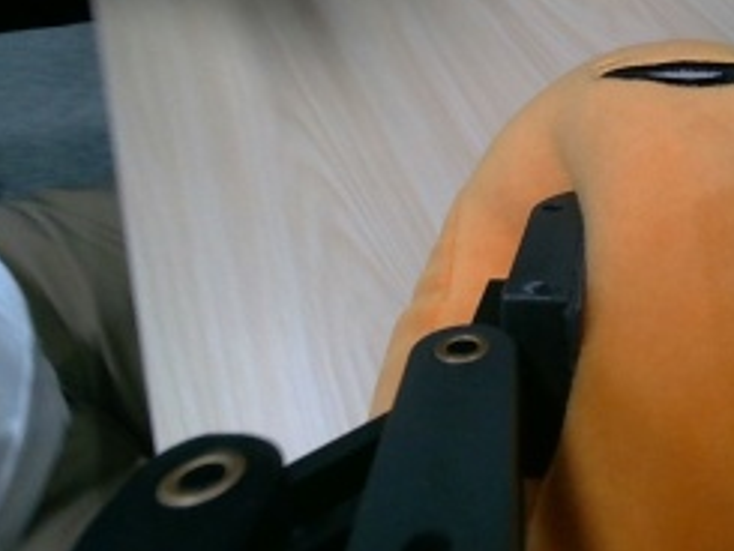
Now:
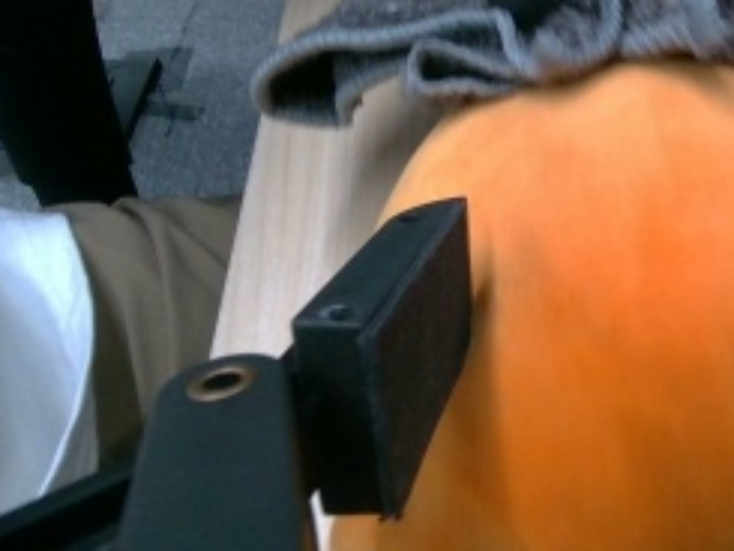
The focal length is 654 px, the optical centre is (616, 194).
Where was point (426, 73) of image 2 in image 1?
moved
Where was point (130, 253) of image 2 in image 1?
[17, 229]
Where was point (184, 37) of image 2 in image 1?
out of view
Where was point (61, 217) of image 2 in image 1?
out of view
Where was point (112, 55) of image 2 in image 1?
out of view
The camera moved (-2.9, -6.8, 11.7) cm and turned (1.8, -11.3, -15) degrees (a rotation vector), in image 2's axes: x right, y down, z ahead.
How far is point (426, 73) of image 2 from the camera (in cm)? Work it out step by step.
Same point in image 1: it moved, so can't triangulate
Depth ≈ 16.3 cm
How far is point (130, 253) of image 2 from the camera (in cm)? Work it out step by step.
Same point in image 1: (17, 229)
Lens distortion: small
Corrected for the turn = (17, 229) rotated by (-1.8, 11.3, 15) degrees = (227, 124)
Disparity in y = 124 - 253 = -129 px
Pixels from centre = 124 - 194 = -70 px
Depth = (focal length × move down - pixels from centre × move ahead) / disparity = (654 × (-6.8) - (-70) × 11.7) / (-129) = (-4447.2 - (-819)) / (-129) = -3628.2 / (-129) = 28.1 cm
